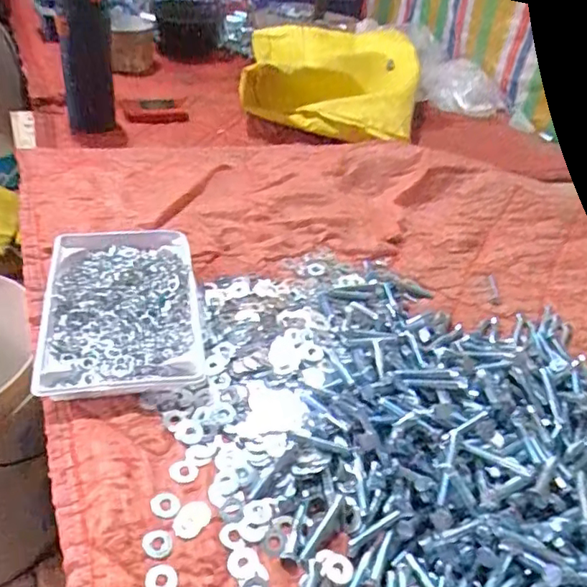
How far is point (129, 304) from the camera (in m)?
0.583
